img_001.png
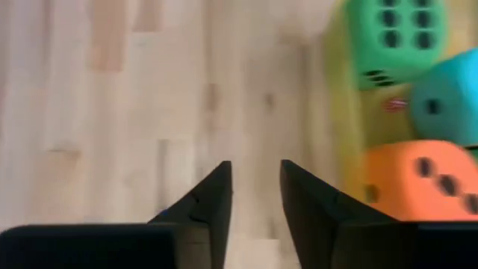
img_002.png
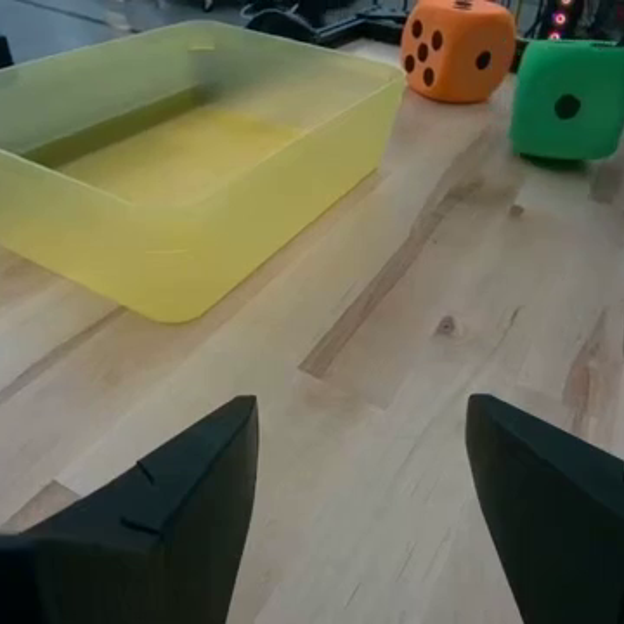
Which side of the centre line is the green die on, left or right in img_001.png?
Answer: Right
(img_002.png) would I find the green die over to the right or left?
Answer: Right
